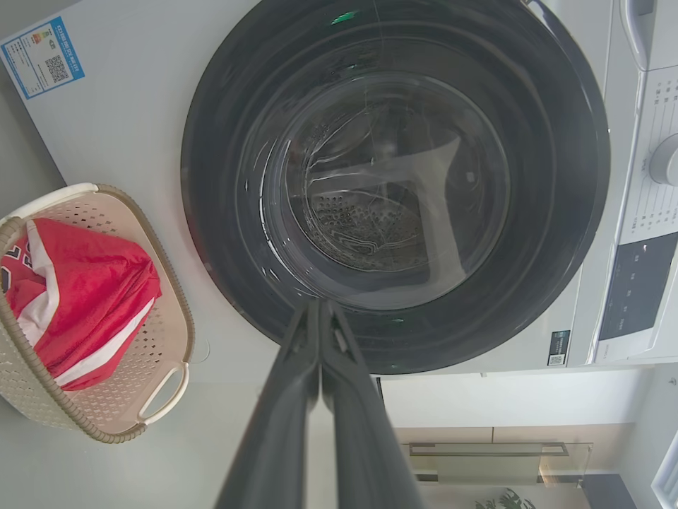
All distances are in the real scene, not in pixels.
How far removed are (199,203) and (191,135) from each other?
0.079 m

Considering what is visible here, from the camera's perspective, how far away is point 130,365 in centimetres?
43.2

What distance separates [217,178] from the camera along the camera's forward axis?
40.6 centimetres

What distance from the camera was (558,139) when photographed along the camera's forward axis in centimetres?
36.3

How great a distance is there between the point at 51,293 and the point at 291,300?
0.276 m

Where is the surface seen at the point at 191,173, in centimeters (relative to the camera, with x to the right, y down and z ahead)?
(-17.4, -9.6, 39.9)

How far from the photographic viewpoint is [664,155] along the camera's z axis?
39.6cm

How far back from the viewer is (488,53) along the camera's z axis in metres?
0.351

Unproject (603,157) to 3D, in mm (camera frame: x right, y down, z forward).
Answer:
(263, -96, 356)

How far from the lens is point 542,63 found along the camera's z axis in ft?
1.115

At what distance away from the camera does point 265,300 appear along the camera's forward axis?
1.543 ft

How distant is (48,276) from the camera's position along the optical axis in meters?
0.334

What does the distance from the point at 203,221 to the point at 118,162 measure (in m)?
0.146

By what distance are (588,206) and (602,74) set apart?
0.133 metres

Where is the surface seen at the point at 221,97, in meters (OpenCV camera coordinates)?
(-0.127, -0.169, 0.369)

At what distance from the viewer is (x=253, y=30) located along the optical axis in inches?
13.57

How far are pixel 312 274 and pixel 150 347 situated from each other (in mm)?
251
